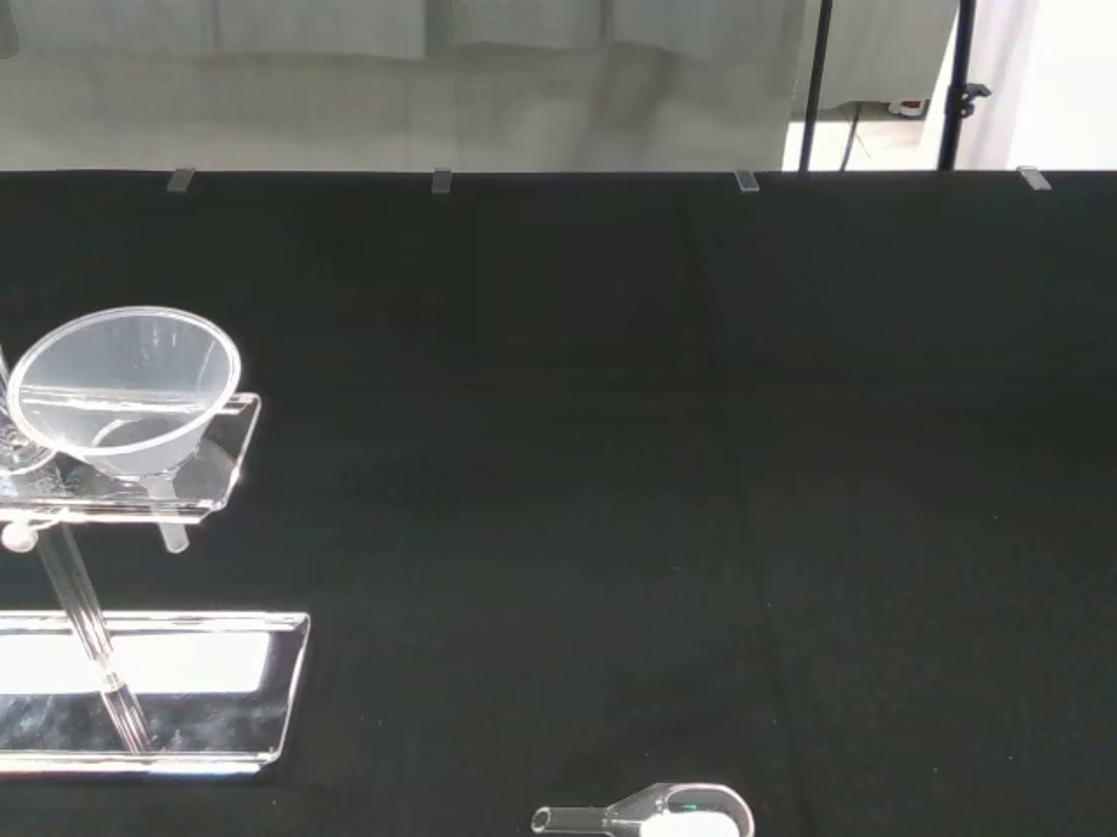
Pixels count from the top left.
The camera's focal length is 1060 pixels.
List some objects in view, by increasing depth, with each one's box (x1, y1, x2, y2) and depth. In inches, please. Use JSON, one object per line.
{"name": "clear plastic cup", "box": [7, 307, 241, 500], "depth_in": 19.1}
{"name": "clear acrylic stand", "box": [0, 356, 309, 776], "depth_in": 22.9}

